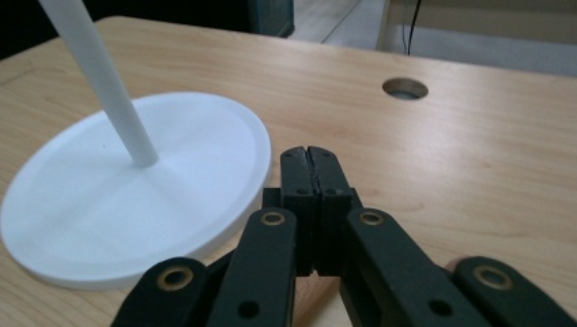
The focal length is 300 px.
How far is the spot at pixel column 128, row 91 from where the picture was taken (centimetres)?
35.0 cm

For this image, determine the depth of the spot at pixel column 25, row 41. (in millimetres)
1010 mm

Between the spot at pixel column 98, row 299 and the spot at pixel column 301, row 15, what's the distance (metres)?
2.646 m

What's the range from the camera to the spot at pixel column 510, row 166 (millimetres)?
240 mm

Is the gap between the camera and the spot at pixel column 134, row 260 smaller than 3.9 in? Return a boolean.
false

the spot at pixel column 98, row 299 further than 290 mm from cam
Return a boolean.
false

